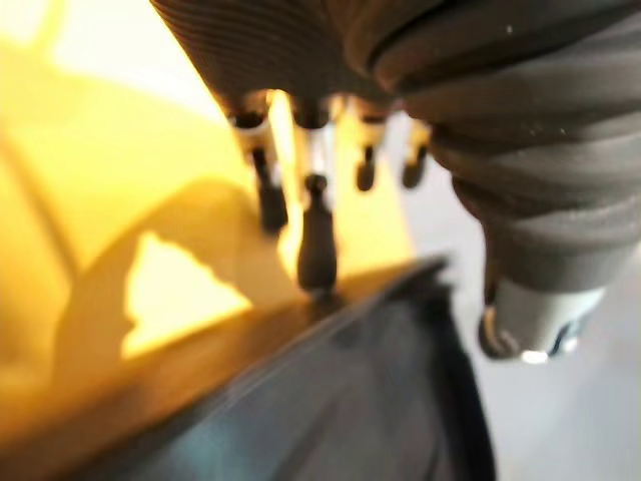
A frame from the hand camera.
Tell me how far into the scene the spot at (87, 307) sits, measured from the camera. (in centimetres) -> 13.0 cm
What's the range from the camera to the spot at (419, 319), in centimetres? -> 16.8 cm
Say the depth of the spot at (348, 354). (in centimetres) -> 15.2 cm
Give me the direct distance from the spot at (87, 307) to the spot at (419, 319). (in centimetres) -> 15.9 cm
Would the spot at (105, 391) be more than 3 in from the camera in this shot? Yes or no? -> yes
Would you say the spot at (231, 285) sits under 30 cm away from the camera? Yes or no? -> yes
